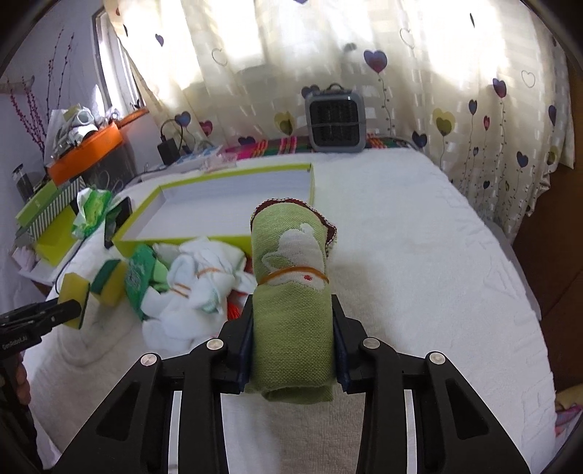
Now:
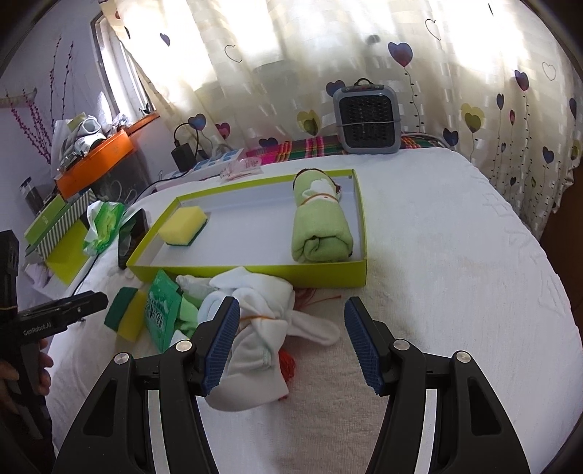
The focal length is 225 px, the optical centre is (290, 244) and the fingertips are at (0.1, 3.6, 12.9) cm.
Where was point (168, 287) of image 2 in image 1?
[146, 253]
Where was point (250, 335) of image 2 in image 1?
[204, 285]
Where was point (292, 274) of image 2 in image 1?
[245, 244]
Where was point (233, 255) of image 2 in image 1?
[203, 232]
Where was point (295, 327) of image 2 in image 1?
[241, 284]
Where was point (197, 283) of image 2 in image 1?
[169, 248]
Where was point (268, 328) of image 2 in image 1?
[217, 279]
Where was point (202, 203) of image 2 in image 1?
[181, 191]
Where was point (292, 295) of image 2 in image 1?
[243, 260]
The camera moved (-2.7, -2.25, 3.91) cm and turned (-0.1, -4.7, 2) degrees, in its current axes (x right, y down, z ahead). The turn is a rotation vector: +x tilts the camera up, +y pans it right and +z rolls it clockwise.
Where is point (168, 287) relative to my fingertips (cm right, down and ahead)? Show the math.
Same point in image 1: (146, 253)
Lens distortion: too large to triangulate
Estimated depth ≈ 16.6 cm
Right of the camera ≈ -10.2 cm
Down from the camera ≈ 3.6 cm
From the fingertips = (right, down, depth) - fingertips = (-10.2, 3.6, 16.6) - (0.1, 3.6, 12.9) = (-10.3, 0.0, 3.7) cm
Between the fingers? no
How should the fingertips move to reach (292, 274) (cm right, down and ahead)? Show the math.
Same point in image 1: (245, 244)
Lens distortion: small
With the camera's turn undone = (245, 244) rotated by (0.1, 4.7, -2) degrees = (264, 245)
Parallax in y = 245 - 274 = -29 px
Pixels from centre = 245 - 244 = 1 px
Depth = (focal length · move down - pixels from centre · move ahead) / parallax = (225 · (-2.25) - 1 · 3.91) / (-29) = (-506.25 - 3.91) / (-29) = -510.16 / (-29) = 17.6 cm
Right of the camera = (x - centre x) · depth / focal length = (292 - 290) · 17.6 / 225 = 0.2 cm
Down from the camera = (y - centre y) · depth / focal length = (274 - 244) · 17.6 / 225 = 2.3 cm
From the fingertips = (right, down, depth) - fingertips = (0.2, 2.3, 17.6) - (0.1, 3.6, 12.9) = (0.1, -1.3, 4.7) cm
Between the fingers? no
